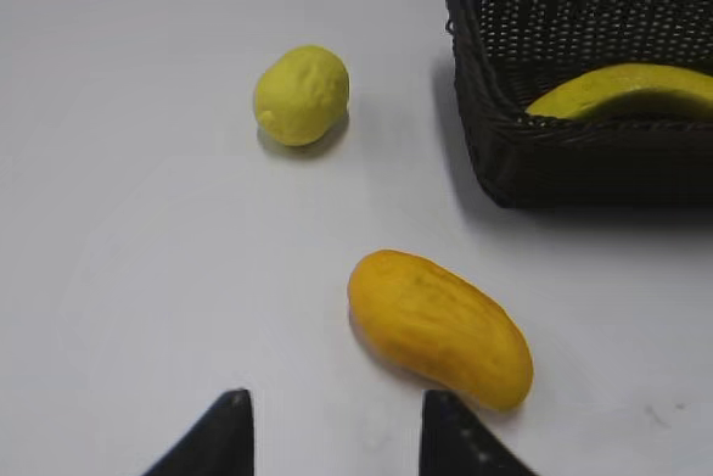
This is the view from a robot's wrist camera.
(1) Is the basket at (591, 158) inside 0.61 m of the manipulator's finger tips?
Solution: Yes.
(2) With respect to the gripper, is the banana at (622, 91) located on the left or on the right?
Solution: For the banana at (622, 91), it's right.
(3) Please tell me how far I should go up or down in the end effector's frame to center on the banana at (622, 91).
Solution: You'd move 4.4 cm up.
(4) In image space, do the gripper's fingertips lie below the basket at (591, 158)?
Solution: Yes.
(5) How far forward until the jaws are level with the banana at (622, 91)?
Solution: 36.1 cm in the pointing direction.
